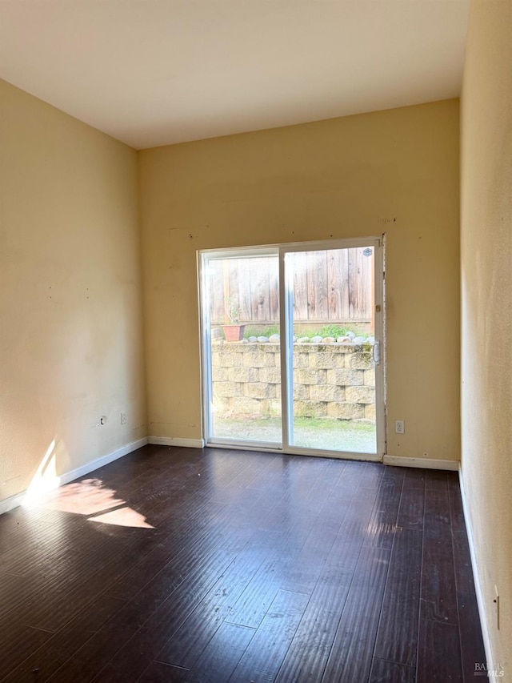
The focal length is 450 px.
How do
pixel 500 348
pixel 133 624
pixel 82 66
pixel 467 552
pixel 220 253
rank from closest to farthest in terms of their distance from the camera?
pixel 500 348 < pixel 133 624 < pixel 467 552 < pixel 82 66 < pixel 220 253

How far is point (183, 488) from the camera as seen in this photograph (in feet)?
11.8

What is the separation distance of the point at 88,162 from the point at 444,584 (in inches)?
165

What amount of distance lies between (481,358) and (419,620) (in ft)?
3.97

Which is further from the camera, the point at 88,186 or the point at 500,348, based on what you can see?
the point at 88,186

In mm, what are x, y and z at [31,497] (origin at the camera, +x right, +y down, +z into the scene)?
(-1733, 1205, 3477)

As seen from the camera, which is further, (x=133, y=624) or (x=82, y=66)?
(x=82, y=66)

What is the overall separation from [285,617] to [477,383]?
142 centimetres

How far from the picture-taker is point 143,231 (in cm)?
481

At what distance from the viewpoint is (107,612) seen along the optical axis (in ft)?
7.05

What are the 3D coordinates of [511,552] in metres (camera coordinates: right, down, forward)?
(0.69, 0.57, 1.22)

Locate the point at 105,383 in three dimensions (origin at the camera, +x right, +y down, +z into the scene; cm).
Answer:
(-145, 41, 432)

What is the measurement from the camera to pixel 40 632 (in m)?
2.02

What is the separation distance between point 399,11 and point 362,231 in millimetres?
1695

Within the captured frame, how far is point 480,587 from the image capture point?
6.82ft

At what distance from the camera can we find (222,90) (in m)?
3.48

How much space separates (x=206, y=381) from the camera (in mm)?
4742

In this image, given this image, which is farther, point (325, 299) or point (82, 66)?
point (325, 299)

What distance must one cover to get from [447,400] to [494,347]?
247 cm

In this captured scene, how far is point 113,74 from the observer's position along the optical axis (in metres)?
3.19

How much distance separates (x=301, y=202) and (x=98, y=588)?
340cm

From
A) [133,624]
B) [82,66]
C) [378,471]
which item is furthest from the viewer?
[378,471]

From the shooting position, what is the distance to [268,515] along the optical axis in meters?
3.09
